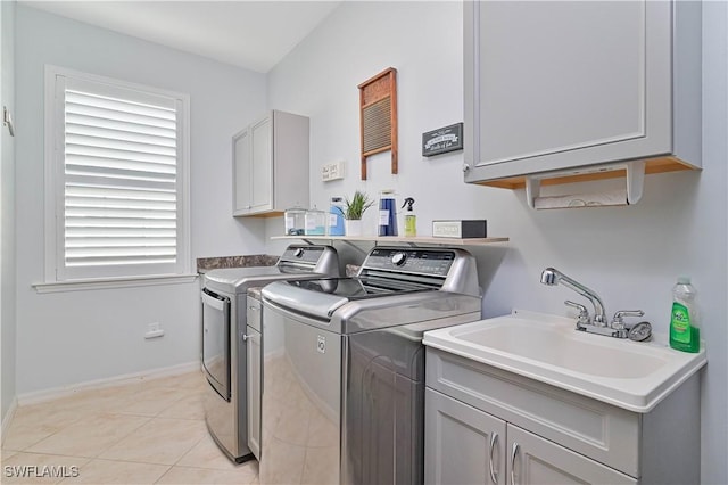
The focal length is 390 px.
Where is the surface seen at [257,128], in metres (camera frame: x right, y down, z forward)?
(-0.85, -0.92, 3.10)

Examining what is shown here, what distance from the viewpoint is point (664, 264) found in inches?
47.7

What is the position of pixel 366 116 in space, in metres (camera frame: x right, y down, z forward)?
(0.02, -0.79, 2.42)

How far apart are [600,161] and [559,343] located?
2.19 ft

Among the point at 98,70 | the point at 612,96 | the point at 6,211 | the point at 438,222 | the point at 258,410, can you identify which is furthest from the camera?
the point at 98,70

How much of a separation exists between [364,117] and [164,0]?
1625mm

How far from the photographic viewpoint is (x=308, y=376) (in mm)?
1457

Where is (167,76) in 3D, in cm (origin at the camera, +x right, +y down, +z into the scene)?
(-168, -141, 330)

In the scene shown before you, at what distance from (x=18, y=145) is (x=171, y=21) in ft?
4.54

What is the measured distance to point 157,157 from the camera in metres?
3.22

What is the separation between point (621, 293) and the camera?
51.8 inches

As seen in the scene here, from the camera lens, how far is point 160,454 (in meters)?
2.13

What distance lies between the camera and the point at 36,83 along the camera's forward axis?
275cm

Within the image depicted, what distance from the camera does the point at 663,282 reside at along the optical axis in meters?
1.21

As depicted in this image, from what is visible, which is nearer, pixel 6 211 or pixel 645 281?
pixel 645 281

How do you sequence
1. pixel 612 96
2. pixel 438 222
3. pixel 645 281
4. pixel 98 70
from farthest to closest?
pixel 98 70, pixel 438 222, pixel 645 281, pixel 612 96

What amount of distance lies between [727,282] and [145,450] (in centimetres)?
272

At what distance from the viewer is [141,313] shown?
320cm

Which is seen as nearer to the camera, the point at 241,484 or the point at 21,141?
the point at 241,484

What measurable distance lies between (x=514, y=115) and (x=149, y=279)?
3083mm

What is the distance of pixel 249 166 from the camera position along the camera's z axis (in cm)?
327

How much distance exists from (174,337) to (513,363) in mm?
3127

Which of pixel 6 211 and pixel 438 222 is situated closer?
pixel 438 222
